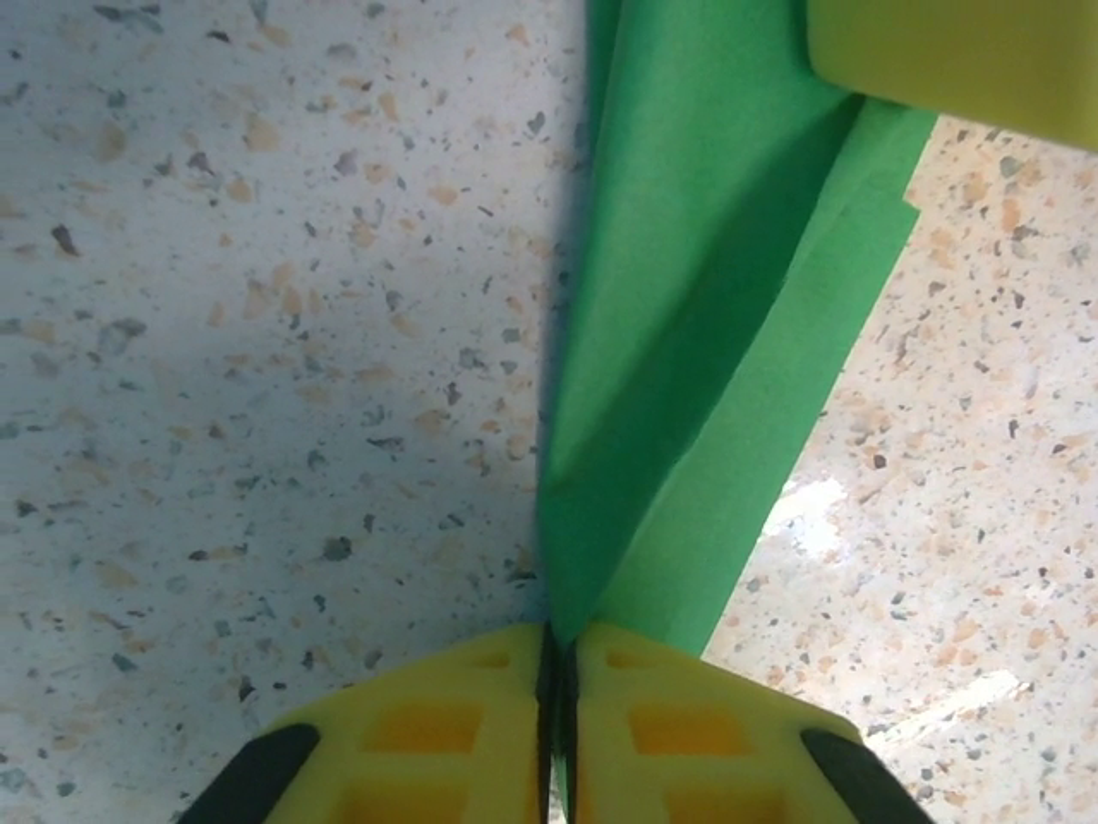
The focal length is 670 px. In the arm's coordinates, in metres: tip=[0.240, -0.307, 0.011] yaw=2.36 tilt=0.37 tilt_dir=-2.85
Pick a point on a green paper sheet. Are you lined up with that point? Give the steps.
Green paper sheet: pixel (752, 218)
Where the gripper would land: (556, 652)
Gap right in the picture ~ 0.025 m
Gap up in the picture ~ 0.060 m
Picture right, in the arm's axes = (cos(yaw), sin(yaw)) = (cos(2.36), sin(2.36)) = (-0.710, 0.704)
Picture up, in the arm's axes = (-sin(yaw), cos(yaw)) = (-0.704, -0.710)
Move = gap right * picture right + gap up * picture up = 0.025 * (-0.710, 0.704) + 0.060 * (-0.704, -0.710) = (-0.060, -0.025) m
Target = tip + move = (0.240, -0.307) + (-0.060, -0.025) = (0.180, -0.332) m
Distance to move = sqrt((-0.060)**2 + (-0.025)**2) = 0.065 m
Lined up (within 0.02 m)? 0.065 >= 0.02, so no
